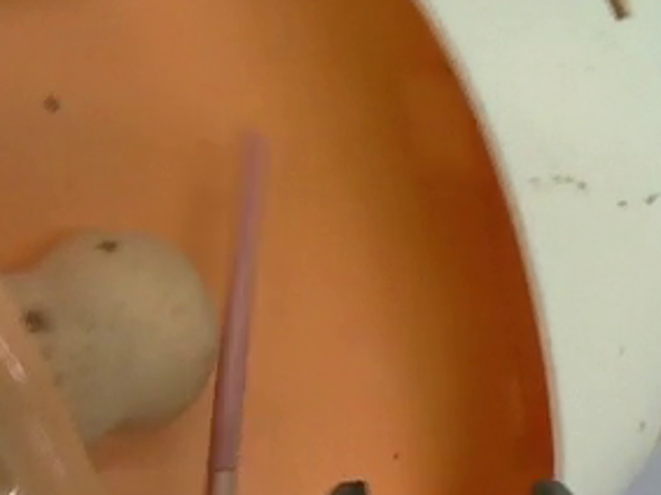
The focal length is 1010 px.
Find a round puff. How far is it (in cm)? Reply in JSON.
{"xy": [122, 328], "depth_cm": 17.3}
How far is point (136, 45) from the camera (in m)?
0.202
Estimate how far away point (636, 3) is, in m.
0.219
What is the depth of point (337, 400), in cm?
25.3
